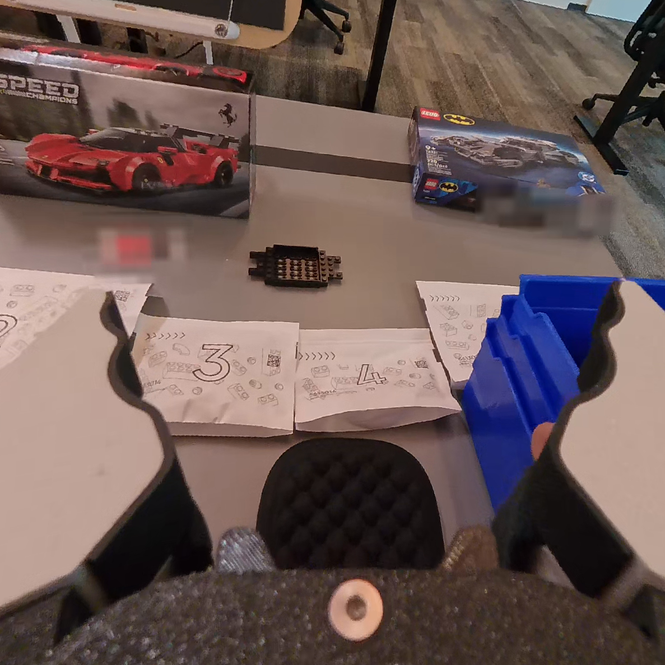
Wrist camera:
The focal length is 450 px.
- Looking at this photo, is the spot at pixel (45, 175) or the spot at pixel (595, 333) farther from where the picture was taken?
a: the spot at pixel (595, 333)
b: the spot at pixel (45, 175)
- b
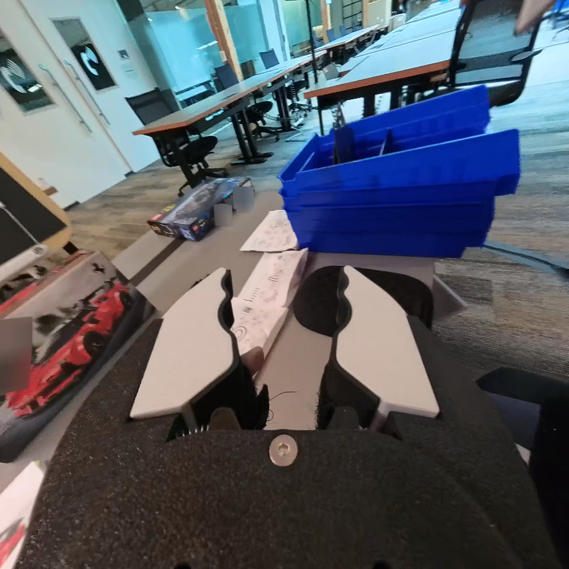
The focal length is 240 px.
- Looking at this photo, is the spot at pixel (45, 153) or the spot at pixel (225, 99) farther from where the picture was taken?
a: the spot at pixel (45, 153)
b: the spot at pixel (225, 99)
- a
